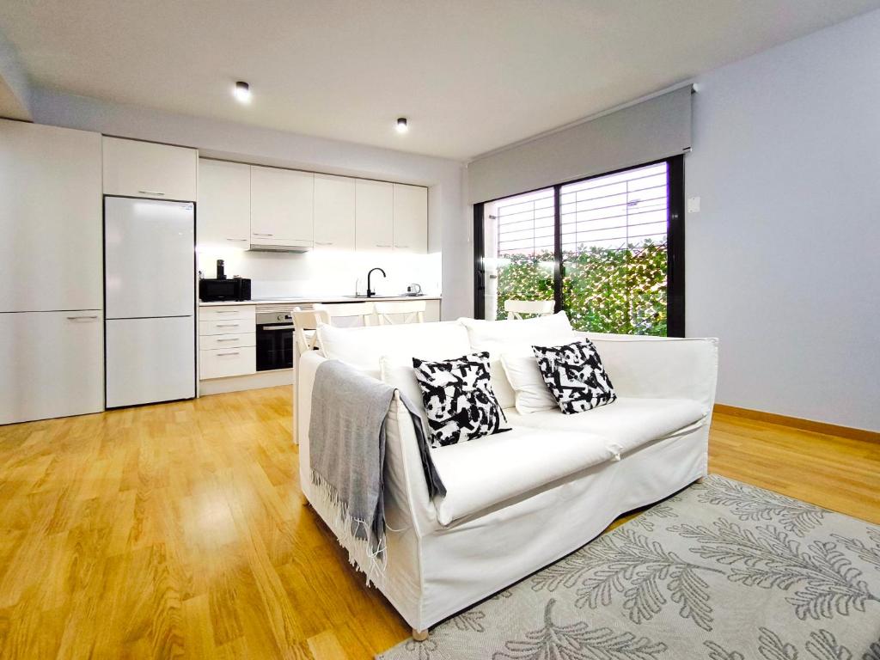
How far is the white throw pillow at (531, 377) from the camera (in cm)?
225.2
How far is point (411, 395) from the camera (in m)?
1.846
